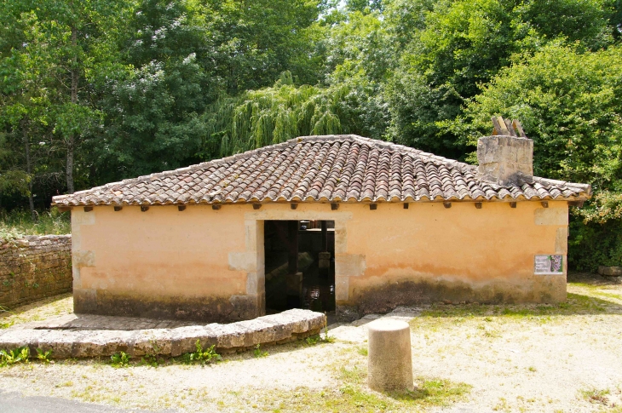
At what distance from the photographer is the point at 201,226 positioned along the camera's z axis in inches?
384

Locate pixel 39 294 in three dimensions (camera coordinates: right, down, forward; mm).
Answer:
(-6958, 2250, 12016)

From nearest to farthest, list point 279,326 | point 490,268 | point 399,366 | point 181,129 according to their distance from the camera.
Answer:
point 399,366 → point 279,326 → point 490,268 → point 181,129

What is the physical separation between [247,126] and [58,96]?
800 centimetres

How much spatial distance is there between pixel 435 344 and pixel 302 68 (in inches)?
855

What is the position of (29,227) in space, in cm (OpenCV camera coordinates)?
(-908, 69, 1512)

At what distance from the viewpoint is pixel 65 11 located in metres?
16.7

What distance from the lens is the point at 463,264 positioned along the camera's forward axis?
898 centimetres

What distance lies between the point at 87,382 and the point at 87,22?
17547 millimetres

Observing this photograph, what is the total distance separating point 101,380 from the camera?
5.48 m

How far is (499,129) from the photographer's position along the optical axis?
31.5 feet

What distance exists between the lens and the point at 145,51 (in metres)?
19.9

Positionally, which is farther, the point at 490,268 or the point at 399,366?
the point at 490,268

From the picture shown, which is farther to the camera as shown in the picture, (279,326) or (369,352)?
(279,326)

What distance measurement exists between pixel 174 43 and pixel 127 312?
14585 millimetres

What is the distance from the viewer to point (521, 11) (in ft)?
52.4

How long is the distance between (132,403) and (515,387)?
4.05 meters

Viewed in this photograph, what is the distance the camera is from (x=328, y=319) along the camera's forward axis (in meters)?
9.83

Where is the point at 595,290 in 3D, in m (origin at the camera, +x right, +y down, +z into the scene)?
(6.62, 1.96, 10.91)

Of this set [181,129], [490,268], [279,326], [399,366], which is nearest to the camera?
[399,366]

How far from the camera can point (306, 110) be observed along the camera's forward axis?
17266 mm

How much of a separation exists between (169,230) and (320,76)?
18658mm

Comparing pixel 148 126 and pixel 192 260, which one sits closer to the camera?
pixel 192 260
